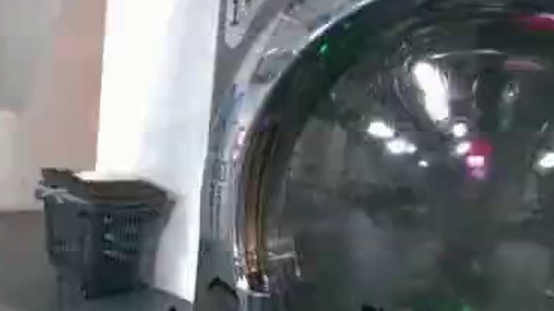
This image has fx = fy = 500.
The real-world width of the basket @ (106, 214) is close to 0.46 metres.
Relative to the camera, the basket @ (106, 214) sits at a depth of 1.67 metres.
